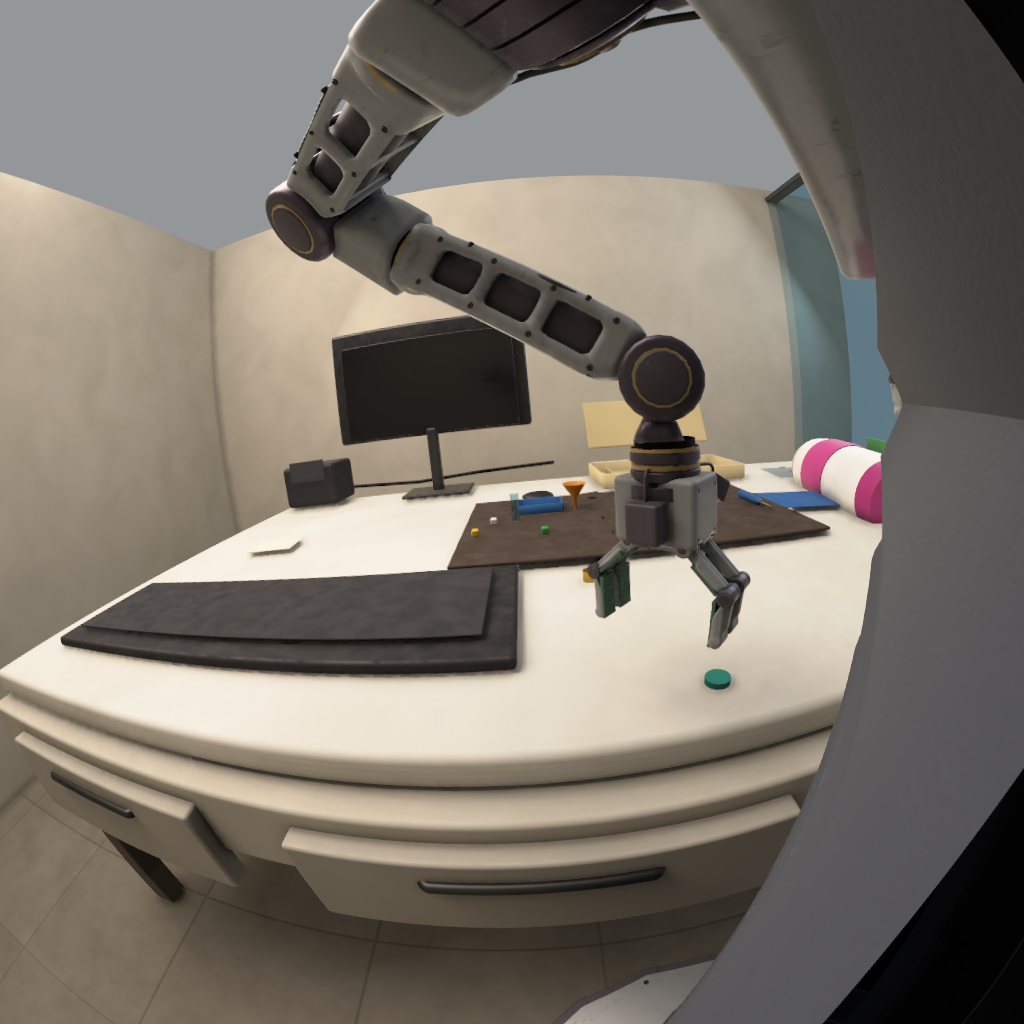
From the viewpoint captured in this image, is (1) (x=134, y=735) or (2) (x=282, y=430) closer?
(1) (x=134, y=735)

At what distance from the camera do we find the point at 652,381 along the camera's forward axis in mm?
331

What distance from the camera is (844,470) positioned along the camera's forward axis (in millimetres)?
1021

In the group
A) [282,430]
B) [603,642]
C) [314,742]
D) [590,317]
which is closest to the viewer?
[590,317]

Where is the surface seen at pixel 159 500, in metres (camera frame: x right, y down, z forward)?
(-2.004, -0.065, 2.001)

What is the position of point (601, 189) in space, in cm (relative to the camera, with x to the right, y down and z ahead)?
(55.6, -200.2, 224.8)

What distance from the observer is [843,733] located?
69 mm

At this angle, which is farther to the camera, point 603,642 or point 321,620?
point 321,620

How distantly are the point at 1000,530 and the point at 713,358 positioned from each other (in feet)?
9.54

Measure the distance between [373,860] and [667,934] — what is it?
0.79 m

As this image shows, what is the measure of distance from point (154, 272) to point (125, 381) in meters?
0.74

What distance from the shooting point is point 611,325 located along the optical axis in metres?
0.34

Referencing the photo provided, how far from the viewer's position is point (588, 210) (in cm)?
228.7

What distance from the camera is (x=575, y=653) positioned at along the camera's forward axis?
568 millimetres

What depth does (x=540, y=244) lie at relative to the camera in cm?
235.0

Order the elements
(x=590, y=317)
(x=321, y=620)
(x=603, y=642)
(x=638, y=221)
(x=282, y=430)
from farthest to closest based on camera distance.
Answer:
(x=282, y=430)
(x=638, y=221)
(x=321, y=620)
(x=603, y=642)
(x=590, y=317)

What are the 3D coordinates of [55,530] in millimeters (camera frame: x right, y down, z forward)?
(-2020, 82, 1246)

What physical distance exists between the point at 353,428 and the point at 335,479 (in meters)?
0.23

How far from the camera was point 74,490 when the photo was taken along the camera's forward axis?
4.509 feet

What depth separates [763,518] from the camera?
990 millimetres

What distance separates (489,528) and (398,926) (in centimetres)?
104.3

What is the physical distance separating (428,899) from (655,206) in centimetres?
317.5

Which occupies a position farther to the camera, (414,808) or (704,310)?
(704,310)
